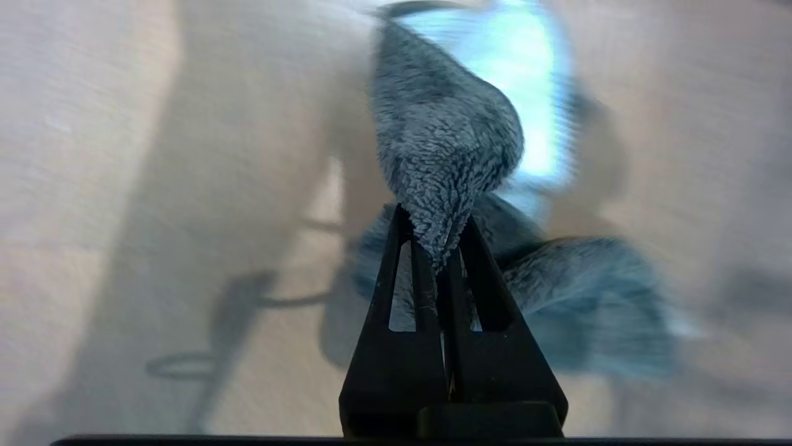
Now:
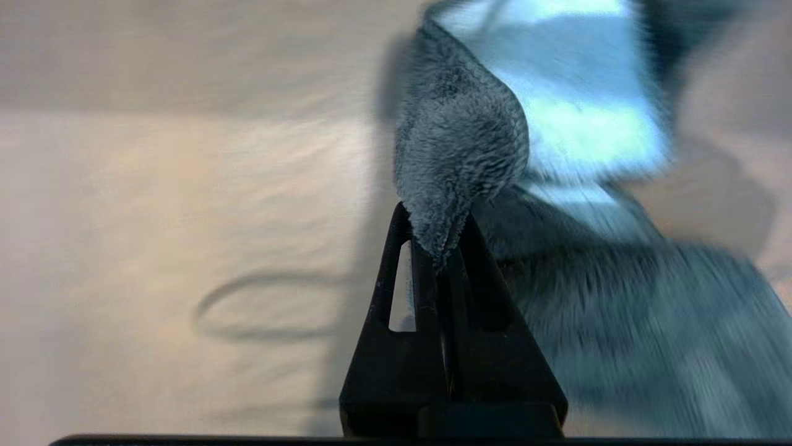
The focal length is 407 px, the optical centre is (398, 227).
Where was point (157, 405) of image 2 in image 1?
out of view
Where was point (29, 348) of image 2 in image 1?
out of view
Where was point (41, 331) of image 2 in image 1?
out of view
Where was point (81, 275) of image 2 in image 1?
out of view
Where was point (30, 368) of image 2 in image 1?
out of view
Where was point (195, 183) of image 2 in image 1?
out of view
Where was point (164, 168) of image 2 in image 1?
out of view
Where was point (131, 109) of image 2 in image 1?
out of view
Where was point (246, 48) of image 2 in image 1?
out of view
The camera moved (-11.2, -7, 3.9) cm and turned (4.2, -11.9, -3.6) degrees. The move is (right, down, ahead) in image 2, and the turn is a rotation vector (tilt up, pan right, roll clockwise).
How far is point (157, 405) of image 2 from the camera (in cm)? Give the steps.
In image 1: out of view, so can't triangulate
Estimated depth ~ 27.7 cm
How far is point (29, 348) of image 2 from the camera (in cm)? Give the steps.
In image 1: out of view, so can't triangulate
Estimated depth ~ 29.7 cm
